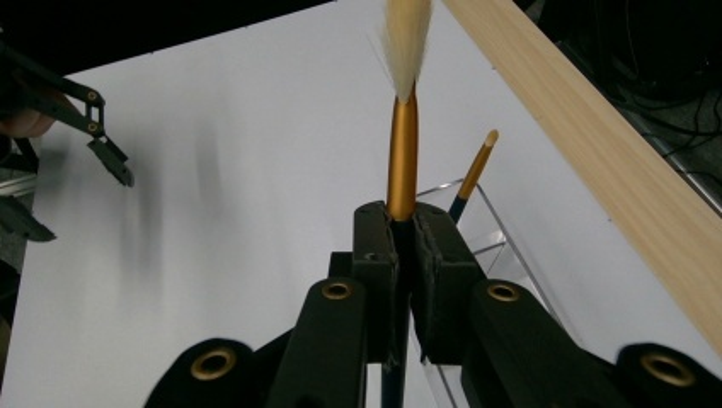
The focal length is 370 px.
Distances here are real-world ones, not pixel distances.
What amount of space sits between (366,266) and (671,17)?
1.485 metres

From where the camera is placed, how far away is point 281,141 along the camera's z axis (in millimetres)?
381

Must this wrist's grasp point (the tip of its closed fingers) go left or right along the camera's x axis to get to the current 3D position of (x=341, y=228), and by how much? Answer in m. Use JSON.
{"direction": "left", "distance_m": 0.026}

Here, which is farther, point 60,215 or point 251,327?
point 60,215

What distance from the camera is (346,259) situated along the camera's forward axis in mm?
90

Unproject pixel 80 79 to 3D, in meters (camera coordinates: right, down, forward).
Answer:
(-0.345, -0.154, 0.452)

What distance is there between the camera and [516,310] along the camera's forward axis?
0.064 m

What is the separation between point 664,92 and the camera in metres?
1.279

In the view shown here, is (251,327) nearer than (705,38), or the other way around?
(251,327)

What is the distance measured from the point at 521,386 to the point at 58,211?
0.447 m

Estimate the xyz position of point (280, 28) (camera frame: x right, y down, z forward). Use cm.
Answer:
(-10.3, -22.5, 47.0)

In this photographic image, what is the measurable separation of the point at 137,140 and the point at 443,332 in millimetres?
425

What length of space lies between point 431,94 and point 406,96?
0.326 m

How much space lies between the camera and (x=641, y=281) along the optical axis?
0.283 m

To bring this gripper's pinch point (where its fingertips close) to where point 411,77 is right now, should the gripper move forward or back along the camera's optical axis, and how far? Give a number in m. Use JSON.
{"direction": "back", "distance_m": 0.026}

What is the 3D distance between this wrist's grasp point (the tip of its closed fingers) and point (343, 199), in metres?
0.230

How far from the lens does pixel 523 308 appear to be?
64 mm

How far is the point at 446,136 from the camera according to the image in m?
0.364

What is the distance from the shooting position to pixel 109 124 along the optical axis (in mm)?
411

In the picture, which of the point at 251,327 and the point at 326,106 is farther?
the point at 326,106

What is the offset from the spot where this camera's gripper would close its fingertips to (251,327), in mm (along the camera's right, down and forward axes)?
(-95, 91, 178)

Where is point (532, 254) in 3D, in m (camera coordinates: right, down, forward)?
(0.139, 0.041, 0.299)

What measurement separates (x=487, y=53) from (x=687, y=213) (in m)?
0.264

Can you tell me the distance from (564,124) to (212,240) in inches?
14.63

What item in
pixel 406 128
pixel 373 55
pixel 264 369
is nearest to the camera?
pixel 264 369

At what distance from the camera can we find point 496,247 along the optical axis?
204 millimetres

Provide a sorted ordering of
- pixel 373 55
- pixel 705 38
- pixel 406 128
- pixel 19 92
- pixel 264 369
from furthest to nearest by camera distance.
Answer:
pixel 705 38, pixel 373 55, pixel 19 92, pixel 406 128, pixel 264 369
